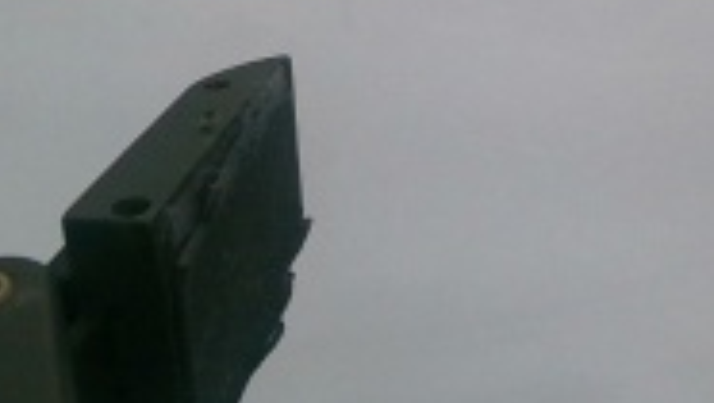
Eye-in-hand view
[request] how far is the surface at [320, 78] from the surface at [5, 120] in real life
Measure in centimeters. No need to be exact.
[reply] It comes to 12cm.
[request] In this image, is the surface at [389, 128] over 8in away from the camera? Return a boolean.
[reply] True
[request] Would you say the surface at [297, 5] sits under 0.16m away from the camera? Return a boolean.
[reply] False
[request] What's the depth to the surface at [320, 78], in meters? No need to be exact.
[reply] Around 0.35m.
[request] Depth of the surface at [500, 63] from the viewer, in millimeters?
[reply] Approximately 378mm.
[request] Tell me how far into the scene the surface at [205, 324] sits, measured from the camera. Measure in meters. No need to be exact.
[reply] About 0.08m from the camera.
